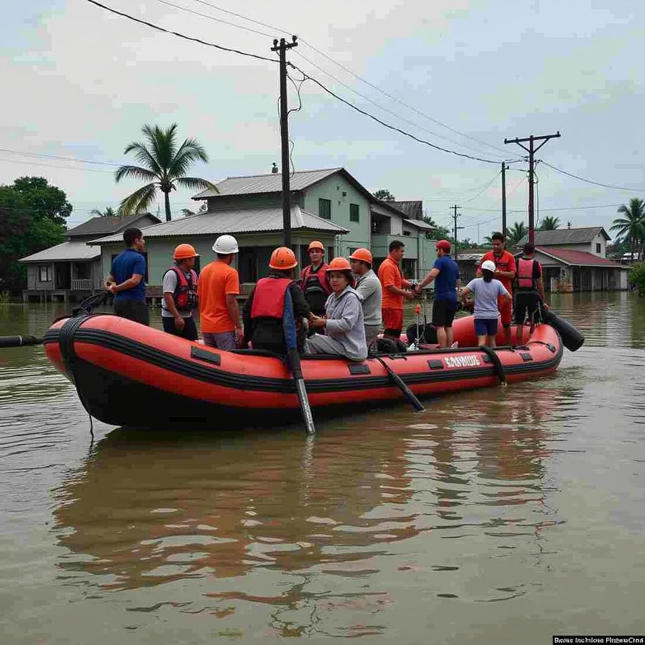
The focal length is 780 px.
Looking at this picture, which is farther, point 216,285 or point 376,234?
point 376,234

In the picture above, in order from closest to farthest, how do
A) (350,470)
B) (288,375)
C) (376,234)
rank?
1. (350,470)
2. (288,375)
3. (376,234)

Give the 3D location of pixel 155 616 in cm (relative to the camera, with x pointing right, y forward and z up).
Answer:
(-73, 339, -129)

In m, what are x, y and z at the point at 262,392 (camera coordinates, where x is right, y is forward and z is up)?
(-0.55, 7.17, -0.64)

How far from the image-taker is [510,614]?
11.1 feet

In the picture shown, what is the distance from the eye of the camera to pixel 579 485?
5336 millimetres

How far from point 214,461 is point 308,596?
2722mm

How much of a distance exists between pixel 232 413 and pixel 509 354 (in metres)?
4.94

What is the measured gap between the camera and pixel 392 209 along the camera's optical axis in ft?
142

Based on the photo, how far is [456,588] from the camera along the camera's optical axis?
3.66 m

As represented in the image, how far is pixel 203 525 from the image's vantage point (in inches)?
181

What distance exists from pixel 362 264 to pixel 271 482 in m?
3.39

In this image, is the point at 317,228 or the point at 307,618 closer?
the point at 307,618

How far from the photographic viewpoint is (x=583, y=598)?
3.53m

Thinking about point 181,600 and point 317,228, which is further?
point 317,228

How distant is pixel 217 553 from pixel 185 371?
275 cm

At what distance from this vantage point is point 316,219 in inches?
1369

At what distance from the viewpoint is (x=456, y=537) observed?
4328 millimetres

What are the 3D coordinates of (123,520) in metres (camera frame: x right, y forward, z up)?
(-1.20, 4.69, -1.20)

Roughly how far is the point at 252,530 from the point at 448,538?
1119 mm

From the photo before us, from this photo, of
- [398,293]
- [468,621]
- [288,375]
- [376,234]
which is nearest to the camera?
[468,621]

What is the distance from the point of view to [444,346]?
10.6 m

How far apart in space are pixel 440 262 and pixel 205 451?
475 cm
